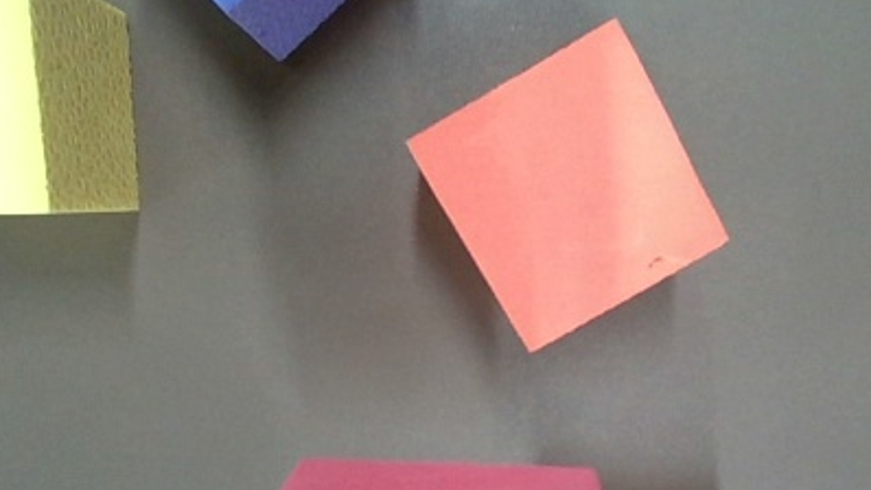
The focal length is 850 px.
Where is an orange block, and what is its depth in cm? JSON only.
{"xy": [563, 180], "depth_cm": 21.1}
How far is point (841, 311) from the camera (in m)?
0.278
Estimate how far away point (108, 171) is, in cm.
24.4
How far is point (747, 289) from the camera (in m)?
0.276
